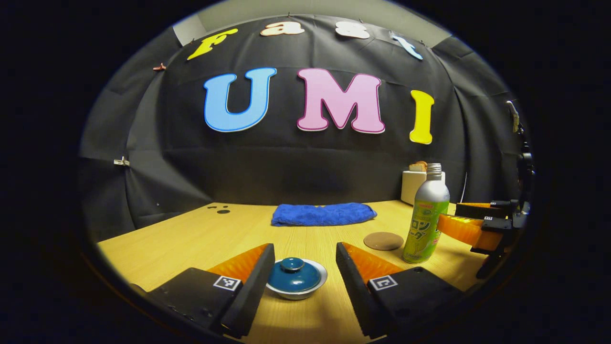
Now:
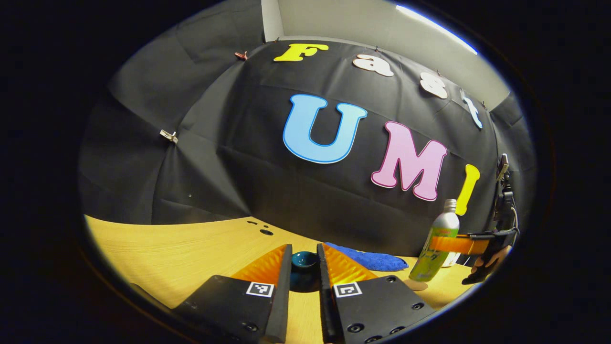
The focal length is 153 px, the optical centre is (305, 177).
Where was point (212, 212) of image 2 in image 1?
[181, 211]
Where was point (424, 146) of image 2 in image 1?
[350, 81]
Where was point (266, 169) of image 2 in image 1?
[204, 154]
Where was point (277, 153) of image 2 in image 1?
[206, 137]
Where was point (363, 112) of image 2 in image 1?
[273, 70]
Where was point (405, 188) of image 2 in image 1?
[340, 126]
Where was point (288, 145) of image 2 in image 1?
[212, 126]
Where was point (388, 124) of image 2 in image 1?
[302, 72]
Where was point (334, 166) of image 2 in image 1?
[258, 128]
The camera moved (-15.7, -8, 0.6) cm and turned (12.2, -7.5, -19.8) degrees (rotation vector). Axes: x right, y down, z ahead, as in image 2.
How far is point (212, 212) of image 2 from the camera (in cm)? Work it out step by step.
Match in image 1: (181, 211)
Lens distortion: too large to triangulate
Depth by eye ≈ 60.0 cm
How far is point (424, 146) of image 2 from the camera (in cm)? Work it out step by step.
Match in image 1: (350, 81)
Lens distortion: too large to triangulate
Depth by eye ≈ 51.7 cm
